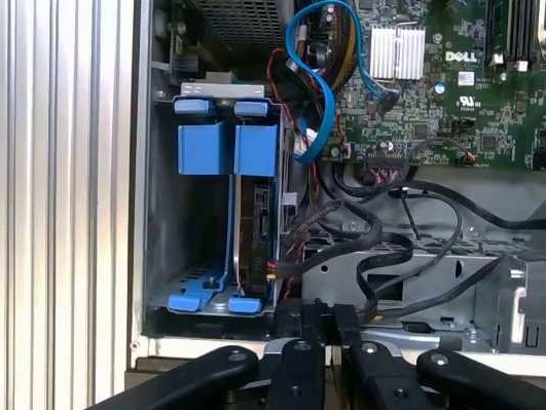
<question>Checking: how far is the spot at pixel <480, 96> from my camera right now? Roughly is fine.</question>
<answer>0.33 metres</answer>
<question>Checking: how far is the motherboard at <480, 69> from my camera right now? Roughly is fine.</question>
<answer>0.33 metres</answer>
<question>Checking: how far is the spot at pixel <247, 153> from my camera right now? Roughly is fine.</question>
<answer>0.21 metres</answer>
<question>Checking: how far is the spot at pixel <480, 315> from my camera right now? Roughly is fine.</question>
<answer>0.25 metres</answer>
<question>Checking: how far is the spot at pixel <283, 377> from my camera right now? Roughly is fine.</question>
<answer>0.10 metres</answer>
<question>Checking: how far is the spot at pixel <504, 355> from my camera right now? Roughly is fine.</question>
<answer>0.20 metres</answer>
